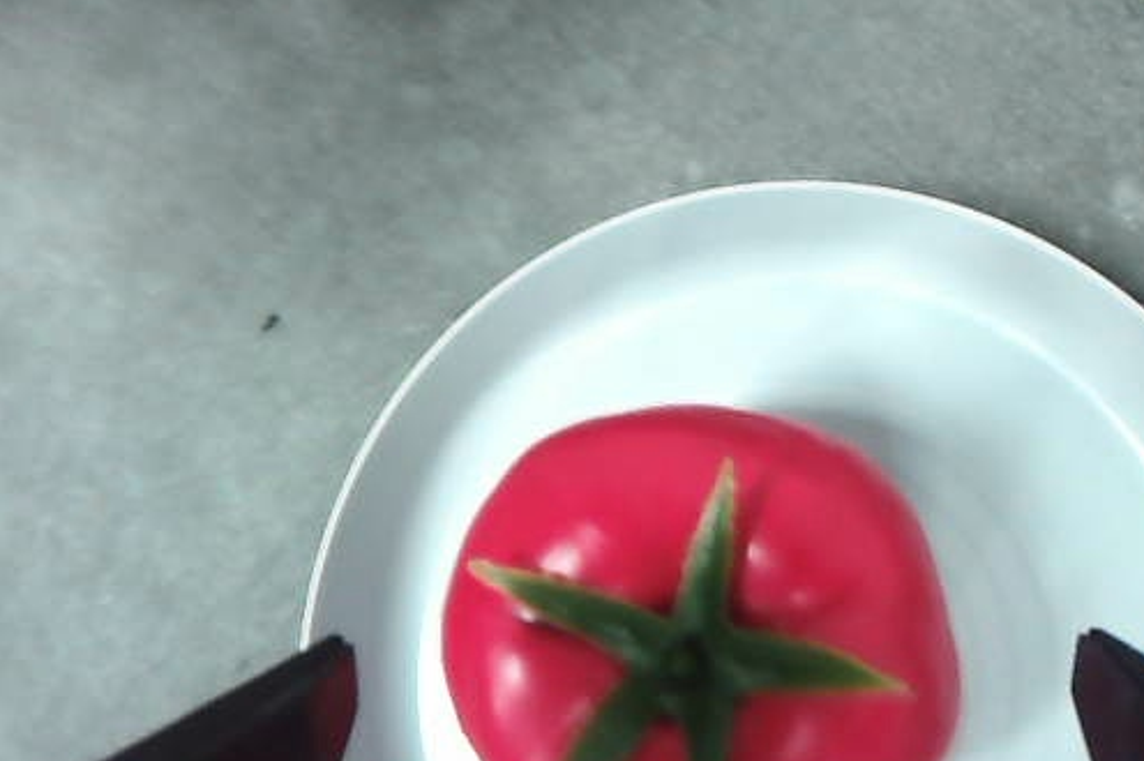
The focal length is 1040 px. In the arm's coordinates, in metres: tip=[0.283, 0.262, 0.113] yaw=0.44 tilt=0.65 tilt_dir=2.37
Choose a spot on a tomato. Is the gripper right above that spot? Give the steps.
Tomato: pixel (704, 651)
Going straight down, the gripper lands at: (756, 665)
Gap right in the picture ≈ -0.007 m
Gap up in the picture ≈ 0.001 m
Picture right, in the arm's axes = (cos(yaw), sin(yaw)) = (cos(0.44), sin(0.44)) = (0.905, 0.426)
Picture up, in the arm's axes = (-sin(yaw), cos(yaw)) = (-0.426, 0.905)
Move = gap right × picture right + gap up × picture up = -0.007 × (0.905, 0.426) + 0.001 × (-0.426, 0.905) = (-0.007, -0.002) m
New position = tip + move = (0.283, 0.262) + (-0.007, -0.002) = (0.276, 0.260) m
Distance to move = √((-0.007)² + (-0.002)²) = 0.007 m
Lined up (within 0.02 m)? 0.007 < 0.02, so yes
